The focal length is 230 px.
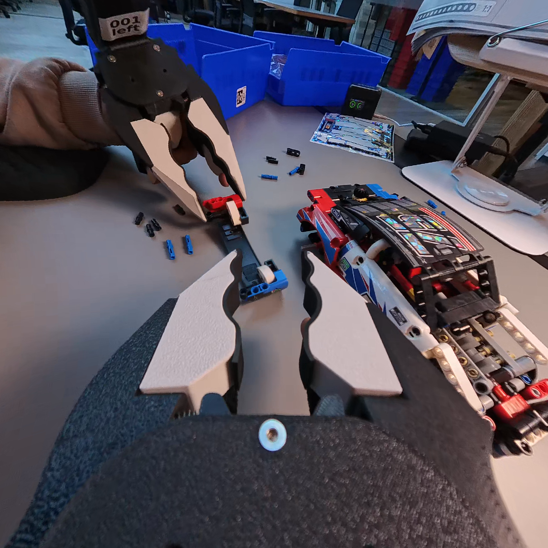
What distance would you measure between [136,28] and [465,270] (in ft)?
1.055

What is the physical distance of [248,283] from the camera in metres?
0.194

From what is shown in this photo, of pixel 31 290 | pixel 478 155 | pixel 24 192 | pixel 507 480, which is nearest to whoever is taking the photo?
pixel 507 480

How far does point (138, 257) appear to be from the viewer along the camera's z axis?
0.217 meters

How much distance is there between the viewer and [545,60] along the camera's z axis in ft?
0.778

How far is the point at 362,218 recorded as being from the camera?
184 millimetres

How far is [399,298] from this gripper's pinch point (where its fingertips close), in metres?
0.093

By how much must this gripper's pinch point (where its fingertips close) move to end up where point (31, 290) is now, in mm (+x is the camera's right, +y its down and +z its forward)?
(-193, 28, 30)

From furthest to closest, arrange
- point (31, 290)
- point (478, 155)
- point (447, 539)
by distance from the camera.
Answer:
point (478, 155), point (31, 290), point (447, 539)

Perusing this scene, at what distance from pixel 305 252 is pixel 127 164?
315 millimetres

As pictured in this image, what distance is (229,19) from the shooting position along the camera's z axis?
338.5 centimetres

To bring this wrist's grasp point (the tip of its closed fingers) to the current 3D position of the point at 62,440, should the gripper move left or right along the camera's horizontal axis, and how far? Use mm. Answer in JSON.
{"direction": "left", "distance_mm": 49}

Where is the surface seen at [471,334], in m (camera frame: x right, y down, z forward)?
(0.141, 0.044, 0.164)

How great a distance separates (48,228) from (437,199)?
1.624 ft

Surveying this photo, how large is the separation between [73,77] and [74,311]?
251 millimetres

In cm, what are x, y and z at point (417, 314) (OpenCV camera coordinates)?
(9.6, 2.7, 15.3)

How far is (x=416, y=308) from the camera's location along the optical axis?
0.154 metres

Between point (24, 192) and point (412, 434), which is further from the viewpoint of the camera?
point (24, 192)

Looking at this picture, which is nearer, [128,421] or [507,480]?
[128,421]

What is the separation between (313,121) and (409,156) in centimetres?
21.8

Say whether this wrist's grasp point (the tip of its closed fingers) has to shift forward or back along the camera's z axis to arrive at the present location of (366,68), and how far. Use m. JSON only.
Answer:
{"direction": "forward", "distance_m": 0.401}

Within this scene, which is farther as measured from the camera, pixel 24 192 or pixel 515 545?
pixel 24 192

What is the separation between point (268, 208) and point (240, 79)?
32.5cm

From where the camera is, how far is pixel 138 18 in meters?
0.183

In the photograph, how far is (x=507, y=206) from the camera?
346mm

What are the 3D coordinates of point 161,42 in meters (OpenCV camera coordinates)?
(-0.102, -0.212, 0.210)

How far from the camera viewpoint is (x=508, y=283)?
0.827 feet
